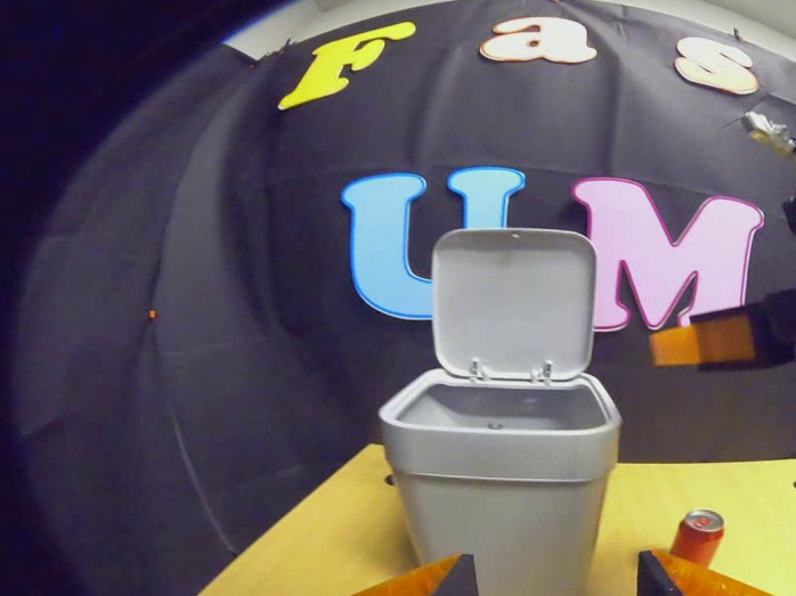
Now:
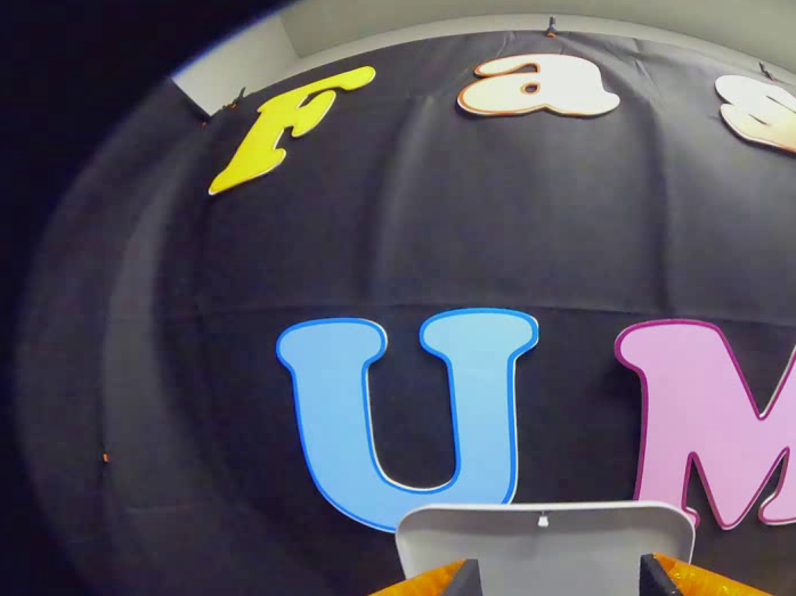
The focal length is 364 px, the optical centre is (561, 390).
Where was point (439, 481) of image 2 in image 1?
hidden
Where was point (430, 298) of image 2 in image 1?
[455, 162]
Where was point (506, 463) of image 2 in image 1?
hidden
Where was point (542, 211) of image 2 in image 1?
[533, 115]
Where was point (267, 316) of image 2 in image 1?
[334, 178]
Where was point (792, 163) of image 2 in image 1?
[726, 98]
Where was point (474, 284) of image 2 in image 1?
[486, 154]
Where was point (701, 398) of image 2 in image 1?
[628, 227]
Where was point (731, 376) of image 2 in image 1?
[651, 216]
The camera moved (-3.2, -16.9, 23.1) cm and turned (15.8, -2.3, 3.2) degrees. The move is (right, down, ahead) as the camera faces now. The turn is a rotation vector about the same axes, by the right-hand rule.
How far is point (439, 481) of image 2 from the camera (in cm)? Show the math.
Same point in image 1: hidden, so can't triangulate
Estimated depth ≈ 40.6 cm
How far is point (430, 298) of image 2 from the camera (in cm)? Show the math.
Same point in image 1: (455, 162)
Lens distortion: too large to triangulate
Estimated depth ≈ 37.9 cm
